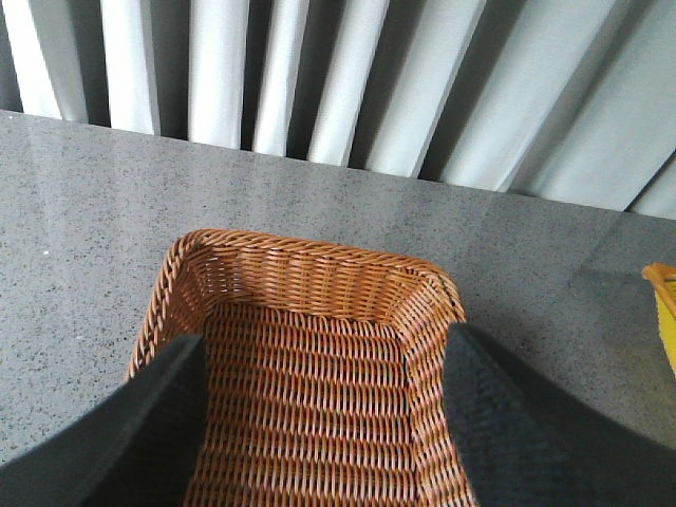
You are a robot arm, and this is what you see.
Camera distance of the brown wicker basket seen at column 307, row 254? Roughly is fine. Its depth is about 0.45 m.
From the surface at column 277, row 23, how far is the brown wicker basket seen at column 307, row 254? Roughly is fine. Around 0.25 m.
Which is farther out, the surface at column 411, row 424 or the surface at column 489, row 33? My answer is the surface at column 489, row 33.
